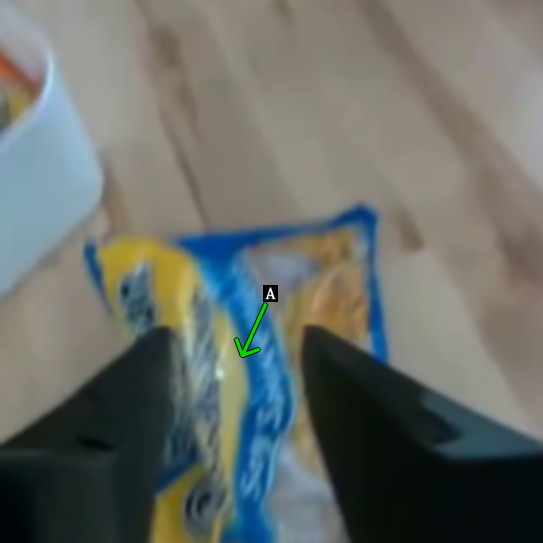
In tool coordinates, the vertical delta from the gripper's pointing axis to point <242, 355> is 4cm down.
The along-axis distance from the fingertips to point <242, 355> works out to 6cm.
